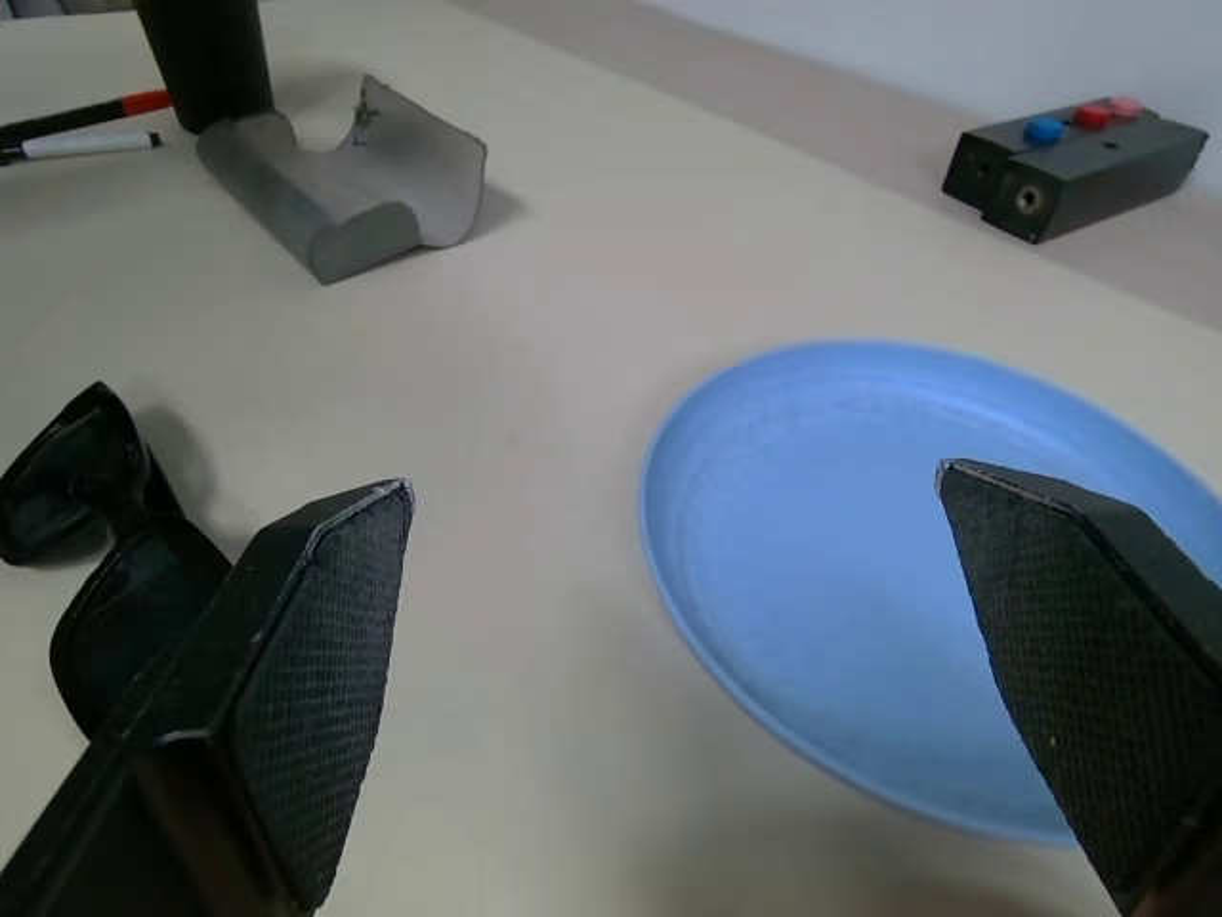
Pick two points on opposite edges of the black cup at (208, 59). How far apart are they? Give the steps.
True span ≈ 6.1 cm
Edge pixels: (159, 68), (263, 51)
Span in pixels = √((263 - 159)² + (68 - 51)²) = 105 px
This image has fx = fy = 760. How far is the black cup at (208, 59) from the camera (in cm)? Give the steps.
Distance from the camera = focal length · true span / span in pixels = 760 · 6.1 / 105 = 44.2 cm
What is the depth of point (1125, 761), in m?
0.067
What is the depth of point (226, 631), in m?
0.063
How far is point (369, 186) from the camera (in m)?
0.432
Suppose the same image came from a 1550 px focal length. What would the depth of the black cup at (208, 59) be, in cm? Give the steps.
Distance from the camera = focal length · true span / span in pixels = 1550 · 6.1 / 105 = 90.0 cm
